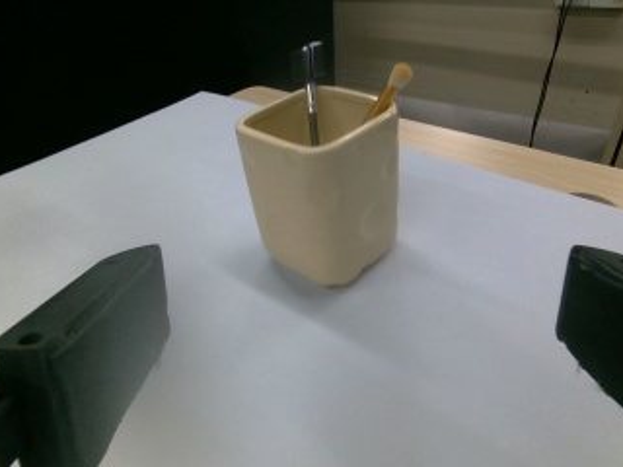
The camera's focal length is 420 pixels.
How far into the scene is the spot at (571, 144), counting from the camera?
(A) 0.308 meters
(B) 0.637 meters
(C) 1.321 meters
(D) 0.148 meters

C

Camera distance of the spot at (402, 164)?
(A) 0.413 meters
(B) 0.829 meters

A

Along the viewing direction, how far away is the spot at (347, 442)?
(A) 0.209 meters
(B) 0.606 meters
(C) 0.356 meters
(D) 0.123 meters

A

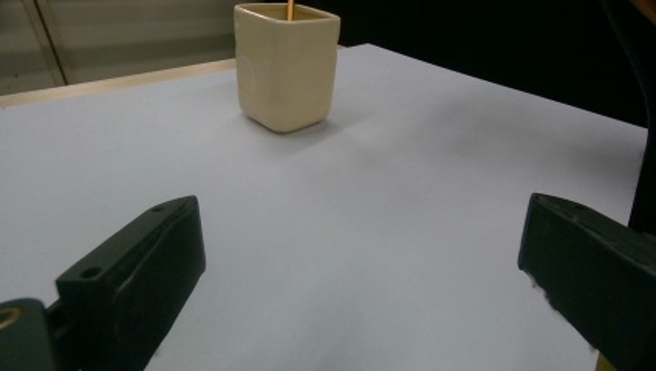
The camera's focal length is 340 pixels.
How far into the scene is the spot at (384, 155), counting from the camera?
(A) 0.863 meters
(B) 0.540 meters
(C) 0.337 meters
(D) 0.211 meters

C

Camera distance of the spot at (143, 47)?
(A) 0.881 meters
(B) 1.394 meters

B

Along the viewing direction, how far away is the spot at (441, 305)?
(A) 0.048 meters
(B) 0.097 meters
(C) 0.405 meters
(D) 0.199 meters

D

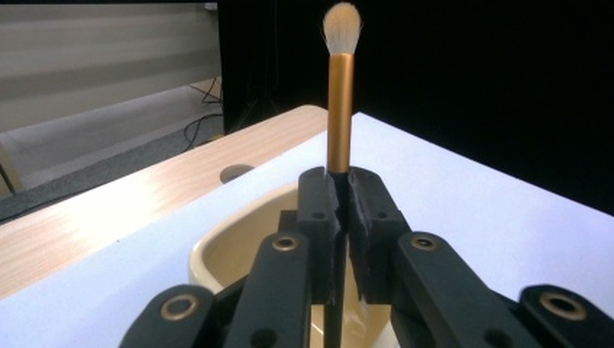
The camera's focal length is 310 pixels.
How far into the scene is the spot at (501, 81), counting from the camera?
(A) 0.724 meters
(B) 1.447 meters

A

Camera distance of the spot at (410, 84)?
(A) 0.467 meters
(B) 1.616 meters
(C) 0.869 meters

C

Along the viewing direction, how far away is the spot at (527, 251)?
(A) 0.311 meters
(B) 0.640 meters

A

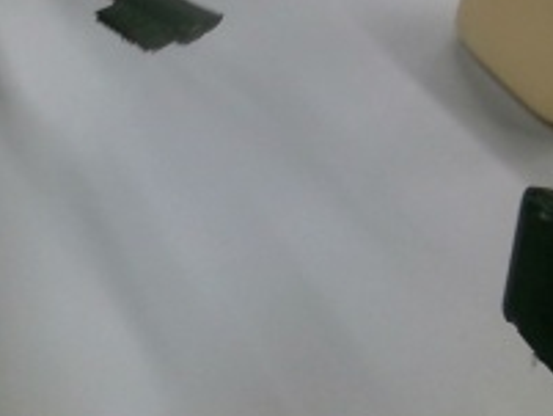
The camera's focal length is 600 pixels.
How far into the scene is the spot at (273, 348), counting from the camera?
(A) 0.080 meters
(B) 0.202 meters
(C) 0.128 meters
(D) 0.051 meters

B

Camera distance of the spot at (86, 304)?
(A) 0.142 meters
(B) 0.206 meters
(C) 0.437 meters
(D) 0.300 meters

B

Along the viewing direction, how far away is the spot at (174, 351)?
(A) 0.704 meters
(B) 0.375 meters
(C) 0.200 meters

C

